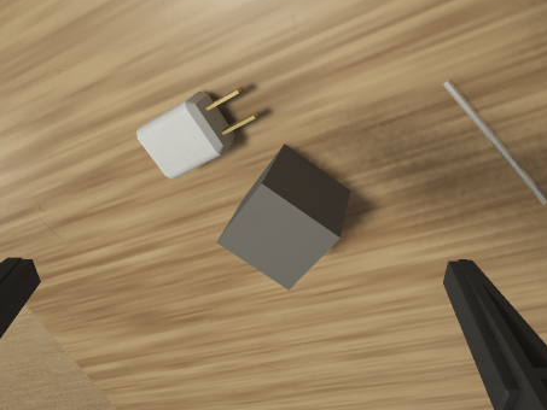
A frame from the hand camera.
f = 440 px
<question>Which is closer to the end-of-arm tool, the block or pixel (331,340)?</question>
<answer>Should be the block.</answer>
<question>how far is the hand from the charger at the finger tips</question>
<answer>11.7 centimetres in a straight line.</answer>
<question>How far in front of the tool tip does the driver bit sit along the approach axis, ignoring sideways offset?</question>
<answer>Around 9.9 centimetres to go.</answer>
